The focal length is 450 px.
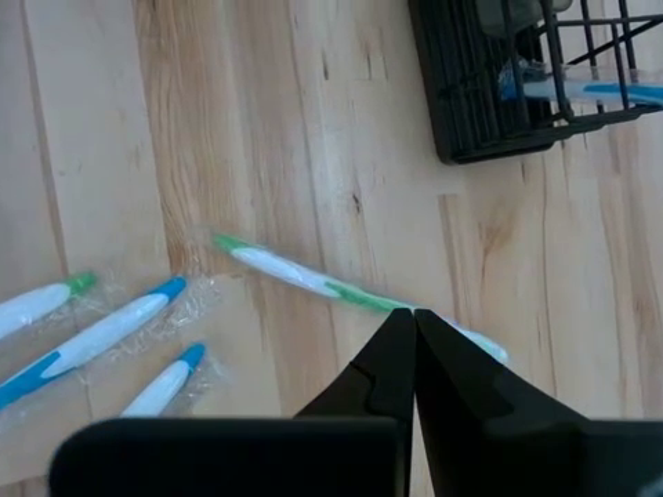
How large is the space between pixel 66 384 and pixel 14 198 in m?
0.089

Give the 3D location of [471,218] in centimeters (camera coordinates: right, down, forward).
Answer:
(8.9, -1.9, 27.7)

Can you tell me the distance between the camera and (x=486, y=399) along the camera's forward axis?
0.061 metres

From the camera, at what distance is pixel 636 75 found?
193 millimetres

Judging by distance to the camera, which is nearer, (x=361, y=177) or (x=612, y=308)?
(x=361, y=177)

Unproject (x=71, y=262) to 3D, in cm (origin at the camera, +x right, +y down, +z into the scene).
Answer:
(-12.1, 0.7, 22.1)

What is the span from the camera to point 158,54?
23.1 cm

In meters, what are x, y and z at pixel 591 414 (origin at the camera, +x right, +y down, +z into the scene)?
(0.185, 0.118, 0.302)

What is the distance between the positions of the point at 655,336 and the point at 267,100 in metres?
0.324

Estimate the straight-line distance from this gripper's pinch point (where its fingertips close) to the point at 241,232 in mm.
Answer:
152

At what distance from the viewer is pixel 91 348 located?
8.50 inches

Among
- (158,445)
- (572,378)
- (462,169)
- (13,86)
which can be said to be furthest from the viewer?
(572,378)

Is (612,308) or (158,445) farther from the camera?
(612,308)

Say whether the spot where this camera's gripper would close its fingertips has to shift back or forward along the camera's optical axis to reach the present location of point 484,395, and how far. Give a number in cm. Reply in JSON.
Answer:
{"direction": "back", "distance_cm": 4.5}

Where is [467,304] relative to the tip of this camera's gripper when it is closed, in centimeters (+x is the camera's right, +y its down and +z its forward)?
(6.6, 1.6, 16.8)

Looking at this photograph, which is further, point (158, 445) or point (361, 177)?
point (361, 177)

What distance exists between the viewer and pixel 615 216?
308 millimetres

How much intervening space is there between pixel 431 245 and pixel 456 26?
0.122 m

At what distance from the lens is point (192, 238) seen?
0.235 meters

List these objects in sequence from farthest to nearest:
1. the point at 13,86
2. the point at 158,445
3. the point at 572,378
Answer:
1. the point at 572,378
2. the point at 13,86
3. the point at 158,445

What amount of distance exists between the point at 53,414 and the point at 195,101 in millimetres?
164

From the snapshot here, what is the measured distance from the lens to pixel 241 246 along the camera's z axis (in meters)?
0.236

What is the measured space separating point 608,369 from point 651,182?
14.3 cm

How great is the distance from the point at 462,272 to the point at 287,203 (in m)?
0.115

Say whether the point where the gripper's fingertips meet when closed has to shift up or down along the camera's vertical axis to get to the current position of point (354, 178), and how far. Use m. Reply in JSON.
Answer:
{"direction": "up", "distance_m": 0.059}

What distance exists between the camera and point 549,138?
0.765 feet

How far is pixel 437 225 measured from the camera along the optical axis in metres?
0.271
